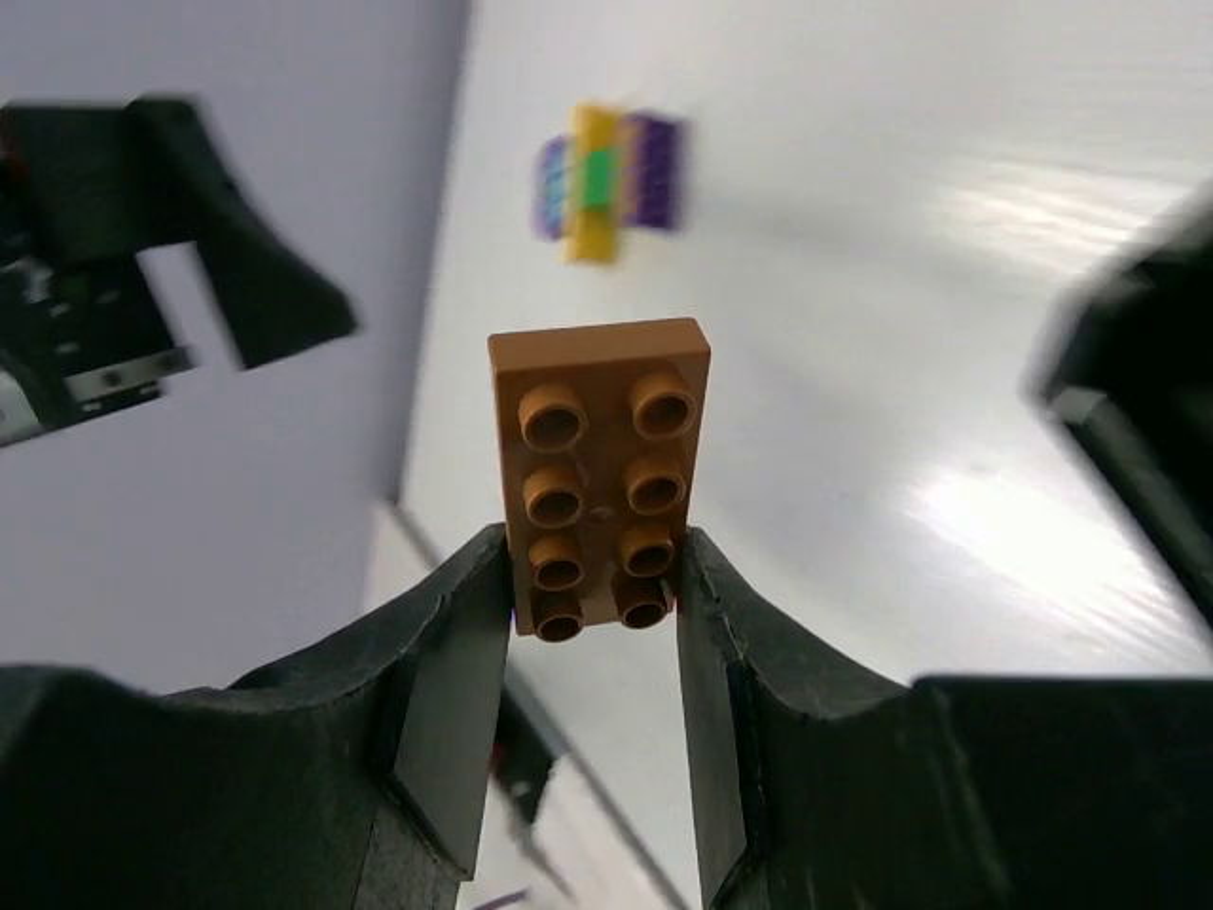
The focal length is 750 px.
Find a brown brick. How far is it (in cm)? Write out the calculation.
Location: (601, 476)
Edge pixels: (504, 490), (692, 473)
Apparent span = √((692 - 504)² + (490 - 473)²) = 189 px
Real span ≈ 3.0 cm
Distance from the camera = focal length · real span / apparent span = 750 · 3.0 / 189 = 11.9 cm
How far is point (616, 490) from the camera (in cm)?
12.0
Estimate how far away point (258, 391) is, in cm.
70.8
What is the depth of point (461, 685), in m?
0.100
